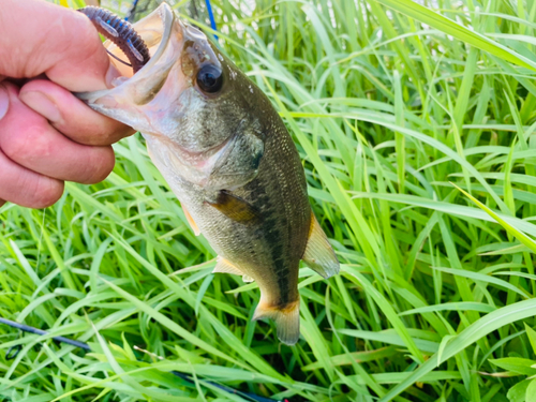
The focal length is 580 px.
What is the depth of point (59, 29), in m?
0.263
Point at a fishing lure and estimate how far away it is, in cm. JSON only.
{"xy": [119, 35], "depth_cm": 25.2}
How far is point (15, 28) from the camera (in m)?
0.256
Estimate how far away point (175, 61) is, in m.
0.277
